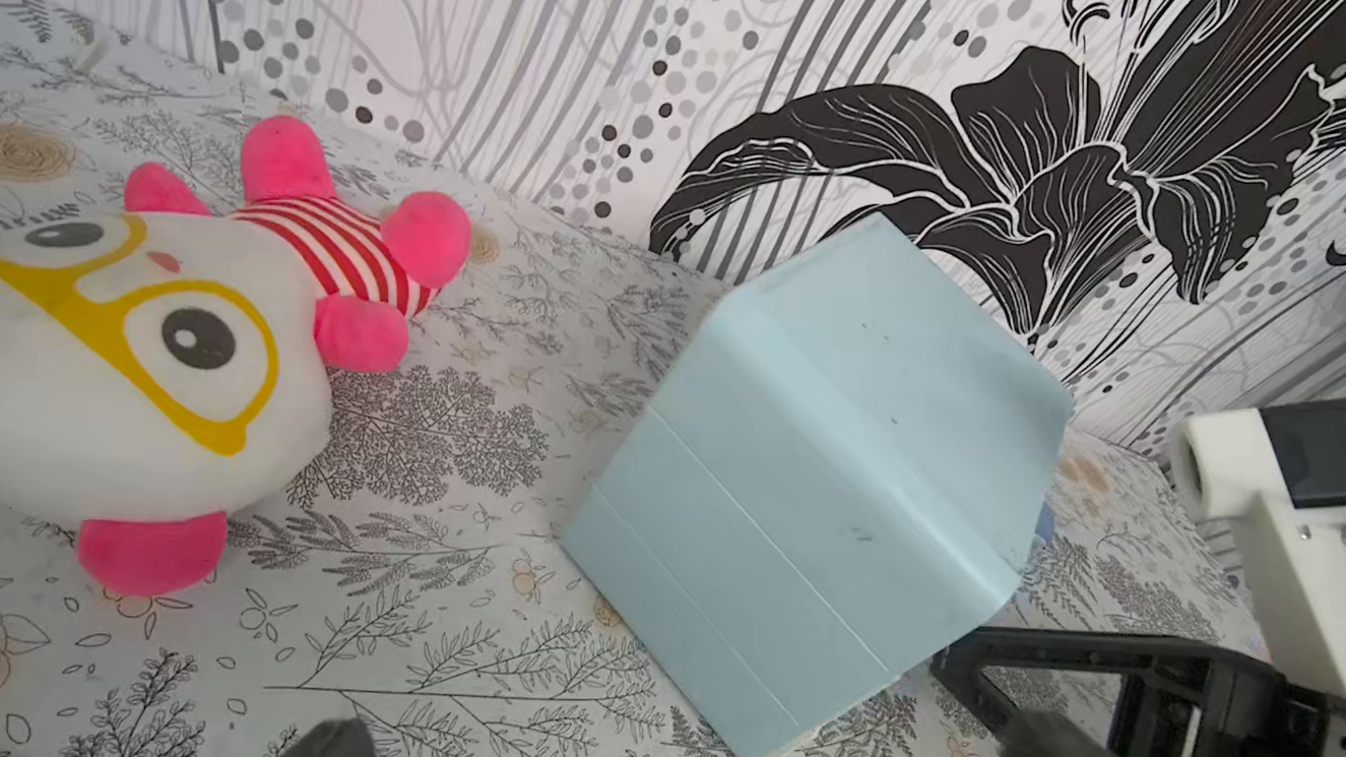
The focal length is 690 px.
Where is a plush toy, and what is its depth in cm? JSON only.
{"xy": [108, 362], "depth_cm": 21.4}
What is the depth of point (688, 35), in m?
0.451
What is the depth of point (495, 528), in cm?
32.9
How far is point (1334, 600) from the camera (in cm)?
20.4
